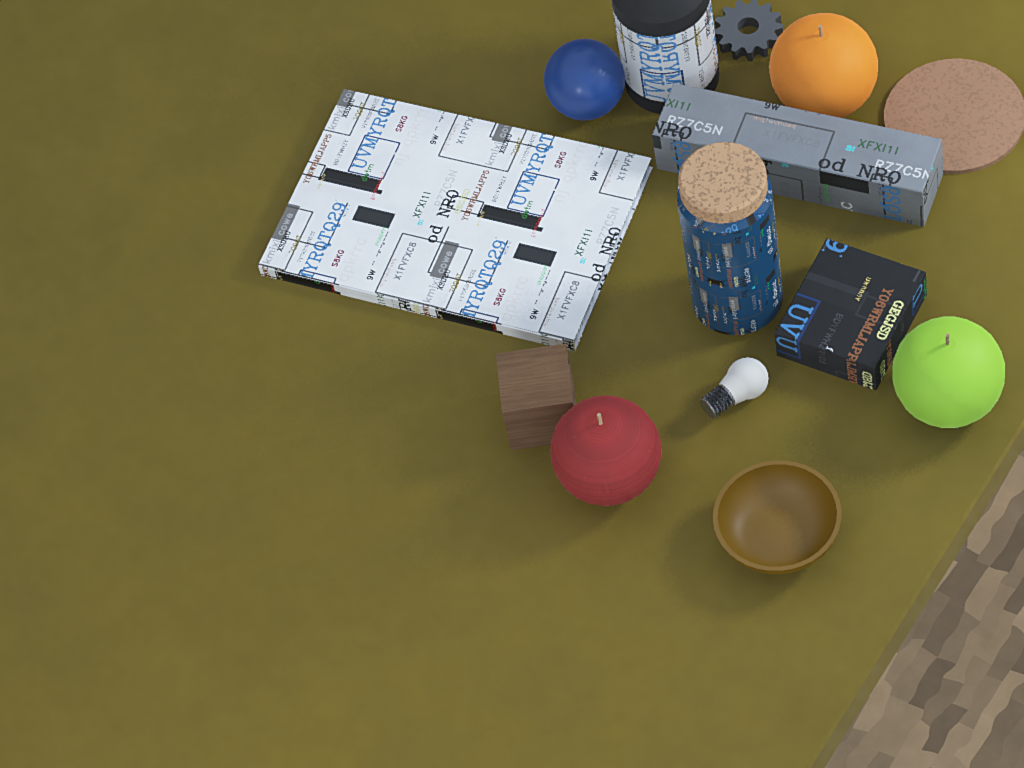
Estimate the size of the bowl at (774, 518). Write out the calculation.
True span ≈ 7.8 cm
Edge pixels: (734, 559), (819, 474)
Apparent span = √((819 - 734)² + (559 - 474)²) = 120 px
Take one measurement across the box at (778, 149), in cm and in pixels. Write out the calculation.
True span ≈ 19.5 cm
Edge pixels: (657, 124), (938, 184)
Apparent span = √((938 - 657)² + (184 - 124)²) = 287 px
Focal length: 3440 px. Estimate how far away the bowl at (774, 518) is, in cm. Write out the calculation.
Depth = focal length × true span / apparent span = 3440 × 7.8 / 120 = 223.6 cm
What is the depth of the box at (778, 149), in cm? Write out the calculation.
Depth = focal length × true span / apparent span = 3440 × 19.5 / 287 = 233.7 cm
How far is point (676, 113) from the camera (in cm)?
235.2
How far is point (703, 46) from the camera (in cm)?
236.0
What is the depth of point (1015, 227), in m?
2.31
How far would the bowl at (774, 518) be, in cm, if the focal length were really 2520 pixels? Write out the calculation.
Depth = focal length × true span / apparent span = 2520 × 7.8 / 120 = 163.8 cm
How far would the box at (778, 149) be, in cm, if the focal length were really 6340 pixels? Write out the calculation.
Depth = focal length × true span / apparent span = 6340 × 19.5 / 287 = 430.8 cm
